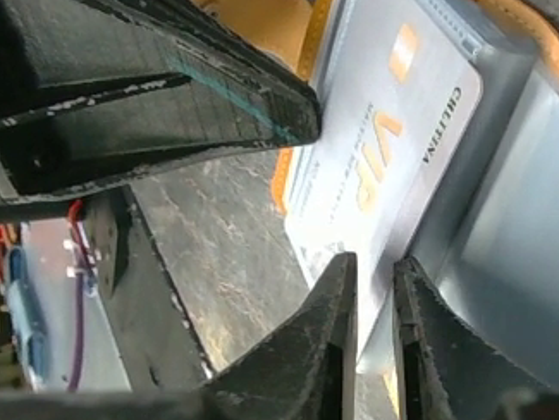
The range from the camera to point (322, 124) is 0.180 m.
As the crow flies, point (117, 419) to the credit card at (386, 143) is 0.120 m.
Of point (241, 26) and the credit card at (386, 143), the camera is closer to the credit card at (386, 143).
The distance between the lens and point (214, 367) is 0.320 m.
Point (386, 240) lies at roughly 0.149 m from the camera.
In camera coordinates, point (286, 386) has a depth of 0.081 m.
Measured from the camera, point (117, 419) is 0.035 m away.
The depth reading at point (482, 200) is 0.130 m.
